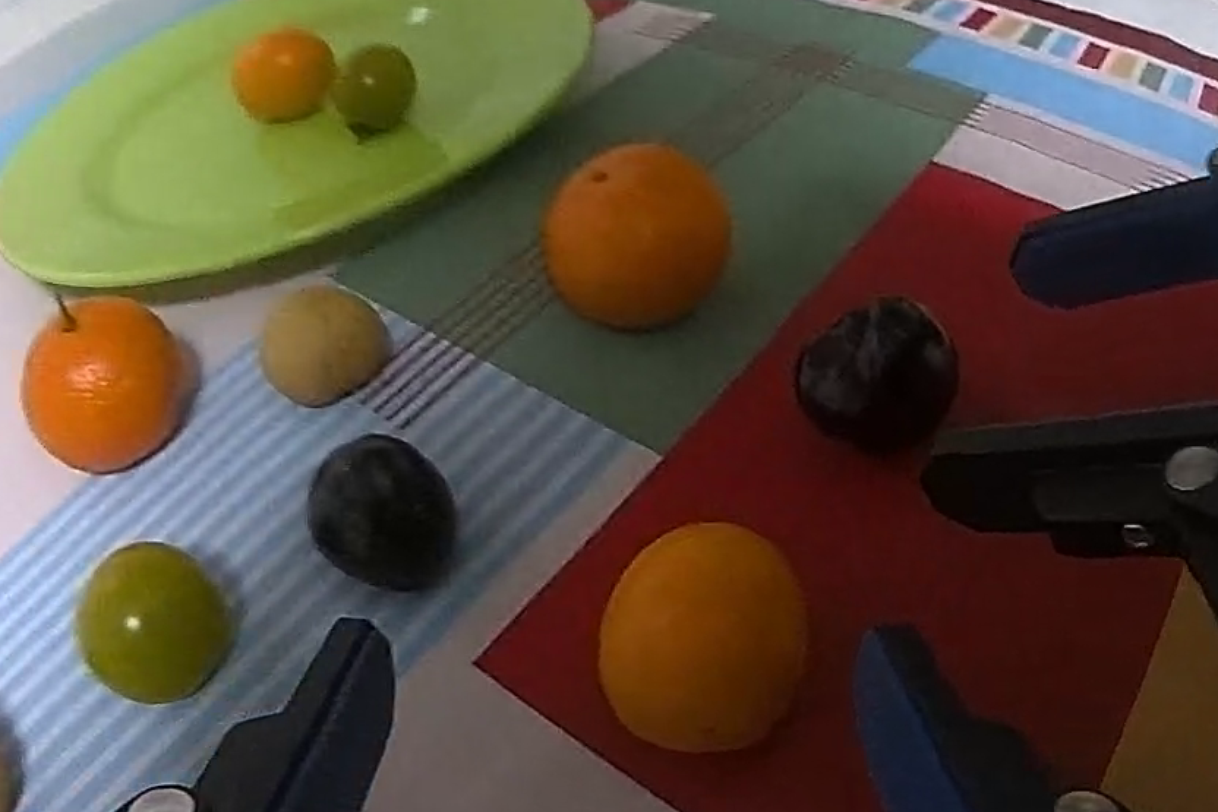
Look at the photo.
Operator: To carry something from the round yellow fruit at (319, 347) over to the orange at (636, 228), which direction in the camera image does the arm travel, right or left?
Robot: right
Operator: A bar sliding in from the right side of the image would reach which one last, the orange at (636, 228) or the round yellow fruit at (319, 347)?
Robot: the round yellow fruit
